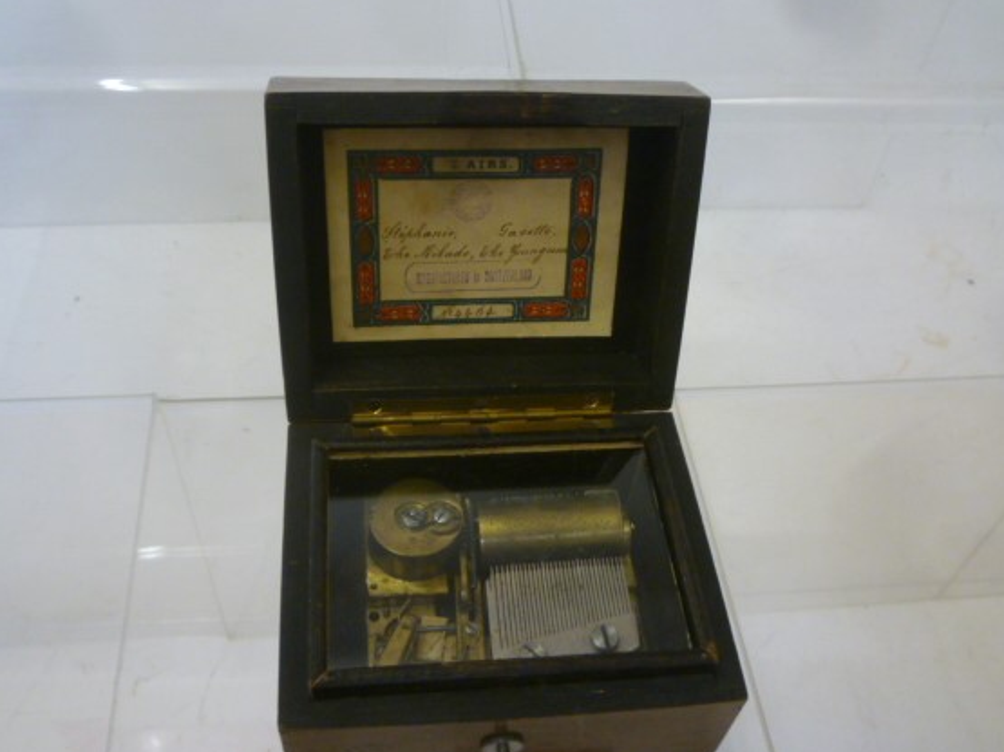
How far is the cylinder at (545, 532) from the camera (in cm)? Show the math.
Endpoints: (477, 533), (630, 522)
Physical span ≈ 4.6 cm
Apparent span = √((630 − 477)² + (533 − 522)²) = 153 px
Focal length ≈ 970 px
Distance from the camera = focal length × physical span / apparent span = 970 × 4.6 / 153 = 29.2 cm
